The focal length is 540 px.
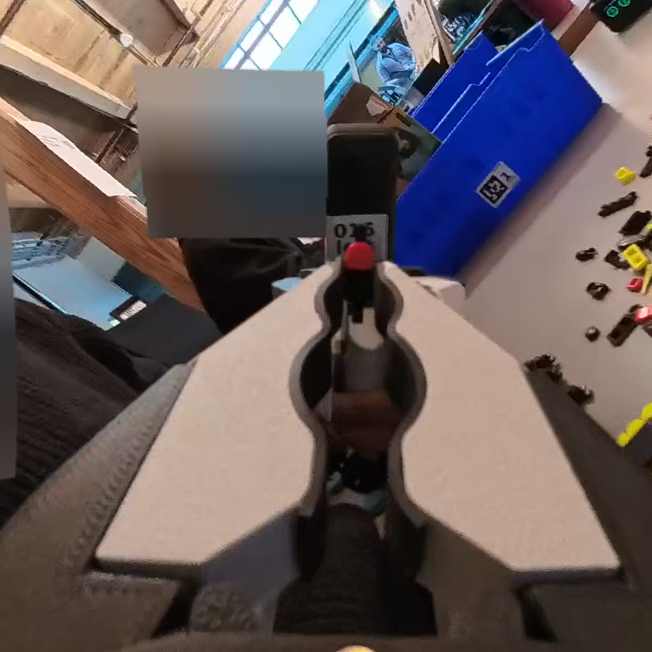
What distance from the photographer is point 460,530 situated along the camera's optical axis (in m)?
0.067

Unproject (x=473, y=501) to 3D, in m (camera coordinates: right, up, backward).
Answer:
(0.020, -0.023, -0.071)

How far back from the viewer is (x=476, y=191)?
1.795 feet

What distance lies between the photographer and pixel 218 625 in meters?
0.059

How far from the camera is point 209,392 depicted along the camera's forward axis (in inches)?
3.57

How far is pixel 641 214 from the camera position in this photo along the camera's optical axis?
1.035 ft

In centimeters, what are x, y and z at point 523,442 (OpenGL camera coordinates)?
(3.0, -1.7, -7.9)

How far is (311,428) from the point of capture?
3.38 inches

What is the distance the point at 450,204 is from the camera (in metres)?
0.550

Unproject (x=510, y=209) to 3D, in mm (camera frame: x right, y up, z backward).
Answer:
(200, 124, -556)

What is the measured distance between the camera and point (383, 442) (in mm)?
296

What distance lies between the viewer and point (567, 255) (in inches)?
14.75
